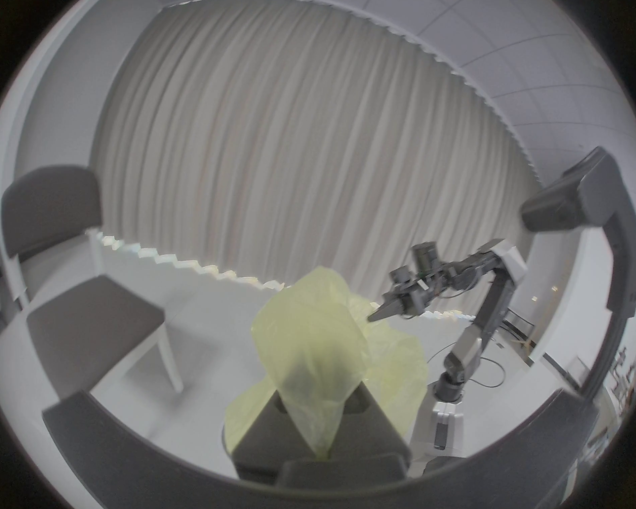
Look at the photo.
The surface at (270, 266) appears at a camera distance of 4.8 feet.
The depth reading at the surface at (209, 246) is 4.4 feet.
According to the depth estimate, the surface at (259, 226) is 4.4 feet from the camera.
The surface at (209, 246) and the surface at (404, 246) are 5.8 feet apart.
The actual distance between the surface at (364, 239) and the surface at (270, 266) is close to 2.8 feet.
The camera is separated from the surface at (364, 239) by 4.8 feet.
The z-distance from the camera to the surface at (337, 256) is 4.9 feet.
